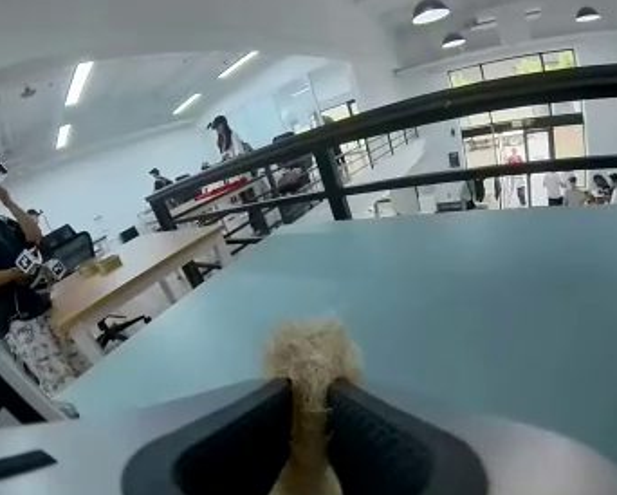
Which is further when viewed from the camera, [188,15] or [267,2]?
[267,2]

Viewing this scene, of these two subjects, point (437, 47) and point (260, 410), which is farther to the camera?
point (437, 47)

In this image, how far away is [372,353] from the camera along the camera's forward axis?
296 mm

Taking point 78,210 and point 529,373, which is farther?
point 78,210

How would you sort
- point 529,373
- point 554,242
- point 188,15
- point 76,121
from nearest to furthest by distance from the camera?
point 529,373 → point 554,242 → point 188,15 → point 76,121

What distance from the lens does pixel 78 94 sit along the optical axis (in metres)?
2.760

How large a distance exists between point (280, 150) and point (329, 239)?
51.1 cm

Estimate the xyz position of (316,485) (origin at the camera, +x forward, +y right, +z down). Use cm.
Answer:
(9.7, 0.3, 10.4)

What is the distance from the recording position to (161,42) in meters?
1.767

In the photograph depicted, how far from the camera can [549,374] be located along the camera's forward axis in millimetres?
185

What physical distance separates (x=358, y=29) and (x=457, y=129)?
3.322 m

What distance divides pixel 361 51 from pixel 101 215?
6.227m

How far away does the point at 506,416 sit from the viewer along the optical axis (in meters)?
0.174

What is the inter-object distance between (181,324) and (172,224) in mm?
1534

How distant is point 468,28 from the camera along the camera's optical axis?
13.885 feet

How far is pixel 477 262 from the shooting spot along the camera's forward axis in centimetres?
37.7

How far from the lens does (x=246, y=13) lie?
2.448 meters

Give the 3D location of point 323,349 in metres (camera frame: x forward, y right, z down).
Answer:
(0.109, 0.006, 0.043)

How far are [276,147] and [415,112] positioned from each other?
53.2cm

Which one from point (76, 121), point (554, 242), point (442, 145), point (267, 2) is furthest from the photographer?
point (442, 145)

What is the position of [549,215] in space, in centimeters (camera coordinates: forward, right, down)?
(41.1, 45.6, -5.8)

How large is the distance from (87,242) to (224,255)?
62.62 inches

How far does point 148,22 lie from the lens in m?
1.636
